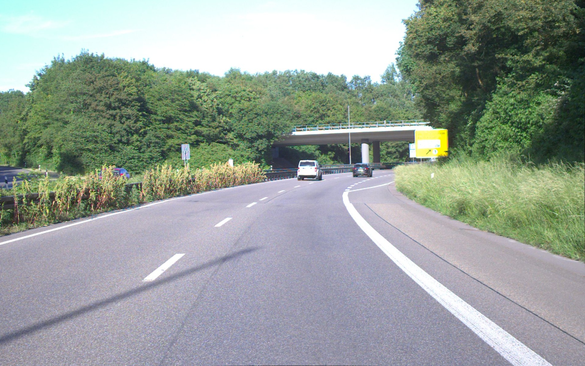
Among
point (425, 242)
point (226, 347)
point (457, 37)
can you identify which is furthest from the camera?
point (457, 37)

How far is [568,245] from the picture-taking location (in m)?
18.2

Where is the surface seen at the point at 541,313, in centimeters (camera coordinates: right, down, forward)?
(259, 137, 1077)

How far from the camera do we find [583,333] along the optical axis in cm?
964

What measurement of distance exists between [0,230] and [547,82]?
2600 cm

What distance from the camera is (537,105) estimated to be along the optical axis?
41.5 m

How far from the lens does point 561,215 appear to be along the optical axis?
20194mm

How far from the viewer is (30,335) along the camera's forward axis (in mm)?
9304

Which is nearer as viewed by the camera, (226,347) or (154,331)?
(226,347)

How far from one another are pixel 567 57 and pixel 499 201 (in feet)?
54.9

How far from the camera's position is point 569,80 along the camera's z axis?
37.5 metres

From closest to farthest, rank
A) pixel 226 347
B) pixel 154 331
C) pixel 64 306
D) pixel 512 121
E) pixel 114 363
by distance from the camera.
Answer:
pixel 114 363
pixel 226 347
pixel 154 331
pixel 64 306
pixel 512 121

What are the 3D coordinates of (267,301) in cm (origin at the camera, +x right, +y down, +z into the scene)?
(-26, 136, 1175)

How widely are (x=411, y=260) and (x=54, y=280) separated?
5816 mm

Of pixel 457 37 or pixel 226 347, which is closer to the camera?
pixel 226 347

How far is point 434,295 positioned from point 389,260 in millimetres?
4384

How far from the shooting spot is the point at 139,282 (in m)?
13.5

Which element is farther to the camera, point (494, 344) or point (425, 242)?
point (425, 242)

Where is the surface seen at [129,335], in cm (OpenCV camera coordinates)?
(-145, 139, 939)

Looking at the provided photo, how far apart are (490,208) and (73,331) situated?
18408 millimetres

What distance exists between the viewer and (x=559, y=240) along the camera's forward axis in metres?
19.0

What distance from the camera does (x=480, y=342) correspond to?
357 inches

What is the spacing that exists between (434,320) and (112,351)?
3.37 m
